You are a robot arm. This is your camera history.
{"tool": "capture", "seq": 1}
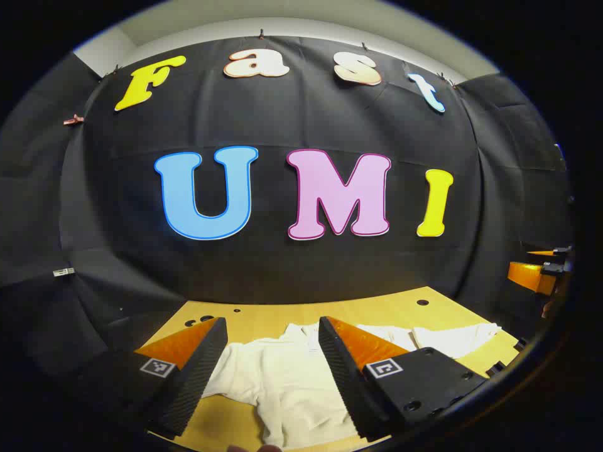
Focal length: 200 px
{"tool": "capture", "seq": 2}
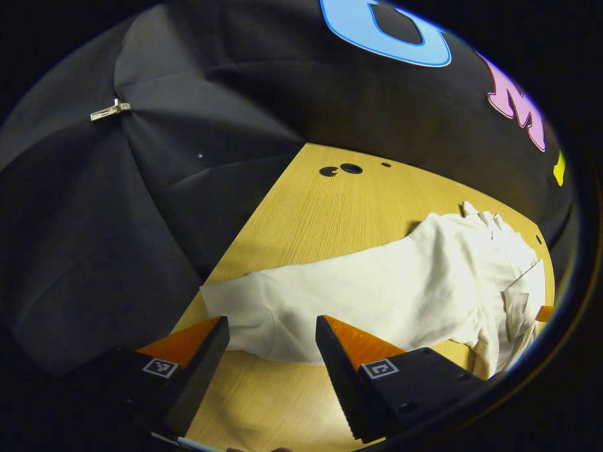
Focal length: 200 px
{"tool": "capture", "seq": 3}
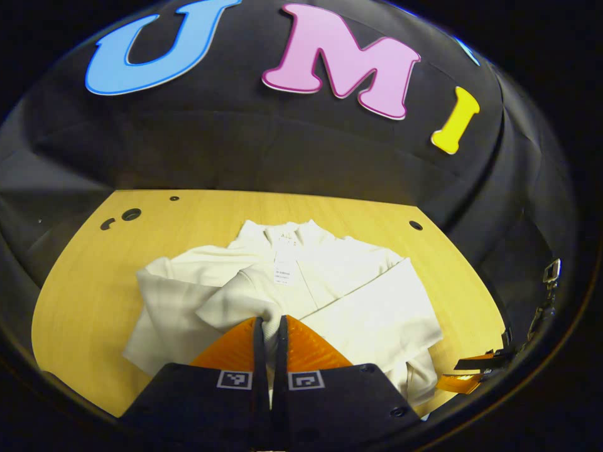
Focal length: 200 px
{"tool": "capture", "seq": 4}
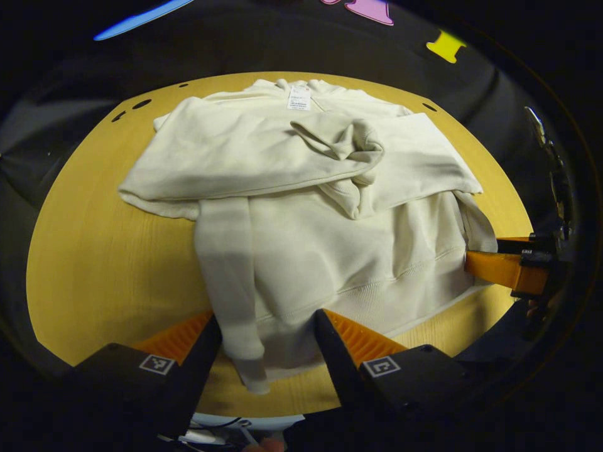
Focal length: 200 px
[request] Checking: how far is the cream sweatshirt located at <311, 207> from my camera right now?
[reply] Roughly 18.0 centimetres.
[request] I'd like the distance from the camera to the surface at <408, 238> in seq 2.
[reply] Roughly 29.6 centimetres.
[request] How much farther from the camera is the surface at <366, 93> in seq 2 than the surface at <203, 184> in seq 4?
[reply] 19.3 centimetres.
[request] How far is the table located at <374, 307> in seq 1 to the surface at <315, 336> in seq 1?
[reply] Roughly 29.5 centimetres.
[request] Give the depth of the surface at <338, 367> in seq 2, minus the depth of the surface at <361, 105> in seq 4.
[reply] -24.2 centimetres.
